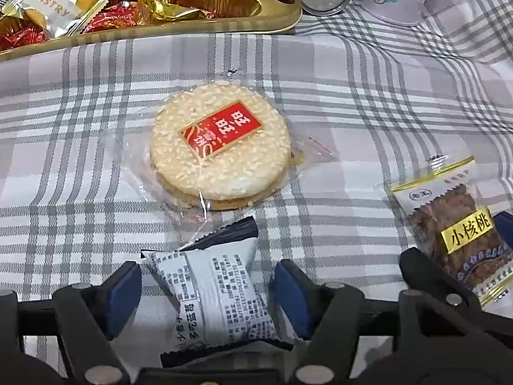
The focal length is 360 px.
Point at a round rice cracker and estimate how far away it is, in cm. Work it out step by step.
Position in the image: (218, 151)
Edges: (152, 163), (287, 129)
Size in pixels = √((287 - 152)² + (163 - 129)²) = 139 px
Physical size ≈ 7.4 cm
Depth = focal length × physical size / size in pixels = 360 × 7.4 / 139 = 19.2 cm
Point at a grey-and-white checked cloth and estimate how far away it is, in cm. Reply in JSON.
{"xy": [39, 141], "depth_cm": 20.5}
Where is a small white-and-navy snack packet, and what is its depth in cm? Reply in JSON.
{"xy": [215, 296], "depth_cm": 13.2}
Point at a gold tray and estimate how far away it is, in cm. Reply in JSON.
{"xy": [121, 32], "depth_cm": 22.8}
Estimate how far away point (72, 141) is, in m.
0.20
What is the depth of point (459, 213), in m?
0.16
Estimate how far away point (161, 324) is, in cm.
15.0
